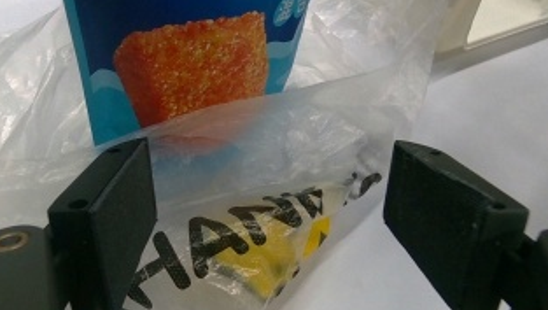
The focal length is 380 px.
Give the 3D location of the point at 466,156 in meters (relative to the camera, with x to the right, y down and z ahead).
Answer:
(0.150, 0.002, 0.308)

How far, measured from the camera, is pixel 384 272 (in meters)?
0.224

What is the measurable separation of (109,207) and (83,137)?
171mm

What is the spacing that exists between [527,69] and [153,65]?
1.330 feet

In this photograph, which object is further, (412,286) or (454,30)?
(454,30)

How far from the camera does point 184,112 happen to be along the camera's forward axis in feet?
0.609

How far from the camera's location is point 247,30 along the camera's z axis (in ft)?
0.579

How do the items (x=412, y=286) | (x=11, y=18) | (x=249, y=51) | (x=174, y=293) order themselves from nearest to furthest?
(x=174, y=293) → (x=249, y=51) → (x=412, y=286) → (x=11, y=18)

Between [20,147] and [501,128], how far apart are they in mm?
367

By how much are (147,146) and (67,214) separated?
0.131ft

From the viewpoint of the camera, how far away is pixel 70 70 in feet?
0.809

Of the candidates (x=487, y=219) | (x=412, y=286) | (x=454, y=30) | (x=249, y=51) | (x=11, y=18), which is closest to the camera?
(x=487, y=219)

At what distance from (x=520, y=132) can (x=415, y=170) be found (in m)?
0.304

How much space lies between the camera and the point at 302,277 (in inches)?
8.23

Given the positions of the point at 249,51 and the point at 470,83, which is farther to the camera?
the point at 470,83

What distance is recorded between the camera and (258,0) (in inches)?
6.72

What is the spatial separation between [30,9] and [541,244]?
14.30 inches

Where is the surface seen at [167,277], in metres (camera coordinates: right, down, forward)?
(-0.044, 0.051, 0.152)

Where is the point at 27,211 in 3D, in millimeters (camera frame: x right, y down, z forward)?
(-122, 27, 176)

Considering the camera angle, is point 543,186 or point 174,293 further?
point 543,186

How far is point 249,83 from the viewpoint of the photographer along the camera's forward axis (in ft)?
0.662

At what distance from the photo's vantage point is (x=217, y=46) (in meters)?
0.170

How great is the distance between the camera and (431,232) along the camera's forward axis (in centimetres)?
9.2
